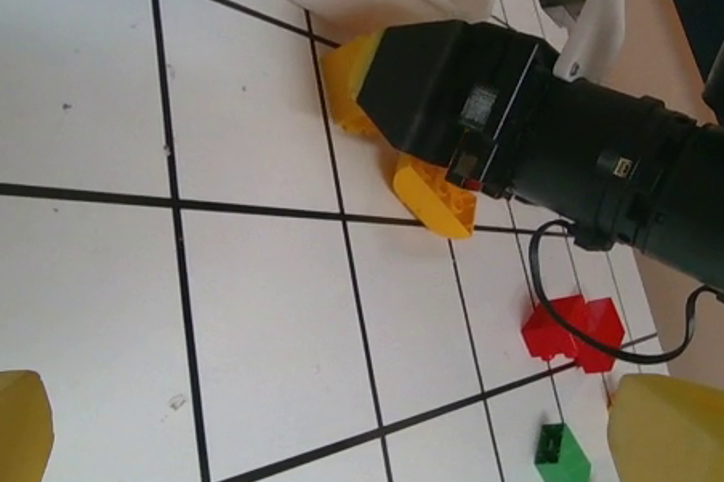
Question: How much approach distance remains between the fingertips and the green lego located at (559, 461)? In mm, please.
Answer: Around 193 mm to go.

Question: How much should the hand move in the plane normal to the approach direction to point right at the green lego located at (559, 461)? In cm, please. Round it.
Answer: The gripper should go 14 cm right and 25 cm down.

